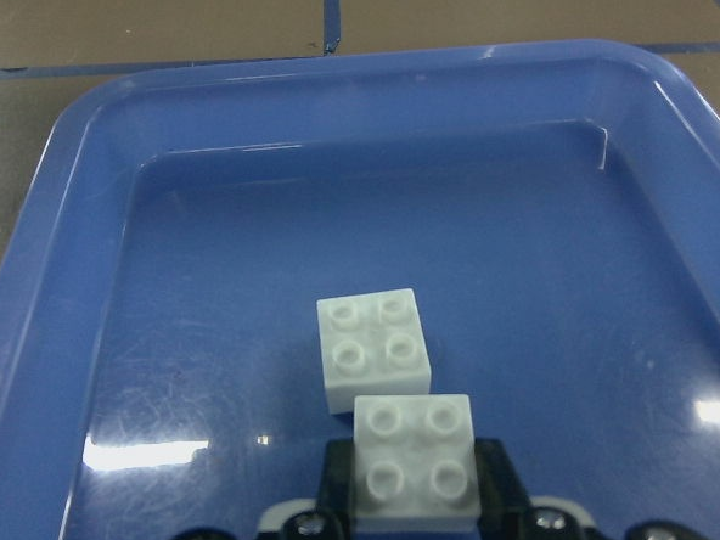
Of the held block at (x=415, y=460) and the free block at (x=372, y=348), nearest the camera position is the held block.
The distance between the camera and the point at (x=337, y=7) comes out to 13.7 inches.
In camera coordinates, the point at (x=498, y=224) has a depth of 9.1 inches.
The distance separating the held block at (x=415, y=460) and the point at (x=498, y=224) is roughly 4.6 inches.
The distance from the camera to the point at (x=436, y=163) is 10.0 inches.
